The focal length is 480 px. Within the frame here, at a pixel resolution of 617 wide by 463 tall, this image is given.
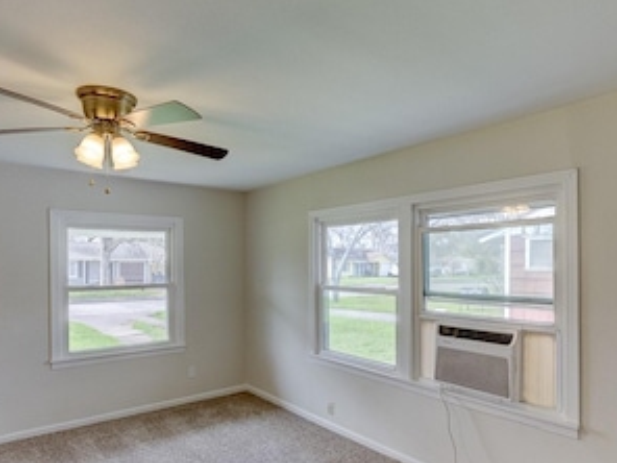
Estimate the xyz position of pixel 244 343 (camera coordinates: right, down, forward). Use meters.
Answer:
(-0.70, 1.29, 5.30)

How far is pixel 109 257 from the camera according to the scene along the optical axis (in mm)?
4592

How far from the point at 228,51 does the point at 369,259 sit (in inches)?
92.9

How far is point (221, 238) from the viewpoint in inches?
205

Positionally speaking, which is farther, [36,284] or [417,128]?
[36,284]

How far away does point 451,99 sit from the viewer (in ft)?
8.13

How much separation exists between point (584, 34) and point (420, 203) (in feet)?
5.50

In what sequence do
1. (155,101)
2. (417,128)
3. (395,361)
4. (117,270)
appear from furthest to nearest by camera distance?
(117,270), (395,361), (417,128), (155,101)

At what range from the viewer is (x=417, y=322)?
3392 millimetres

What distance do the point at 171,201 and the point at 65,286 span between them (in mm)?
1269

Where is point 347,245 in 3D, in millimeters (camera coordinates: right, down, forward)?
(349, 146, 4180)

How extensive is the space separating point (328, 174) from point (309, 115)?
1527 mm

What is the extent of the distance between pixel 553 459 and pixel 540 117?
189 cm

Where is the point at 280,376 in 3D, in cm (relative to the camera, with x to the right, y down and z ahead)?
(-28, 150, 476)

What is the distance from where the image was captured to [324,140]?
10.7 ft

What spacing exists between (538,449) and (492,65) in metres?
2.06

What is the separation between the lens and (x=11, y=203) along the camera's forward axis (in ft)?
13.3

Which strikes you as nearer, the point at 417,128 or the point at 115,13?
the point at 115,13

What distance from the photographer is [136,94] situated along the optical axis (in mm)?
2346

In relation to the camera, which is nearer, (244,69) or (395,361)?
(244,69)

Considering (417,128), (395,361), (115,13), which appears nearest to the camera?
(115,13)

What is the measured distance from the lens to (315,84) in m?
2.27

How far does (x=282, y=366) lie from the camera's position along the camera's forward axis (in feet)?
15.5
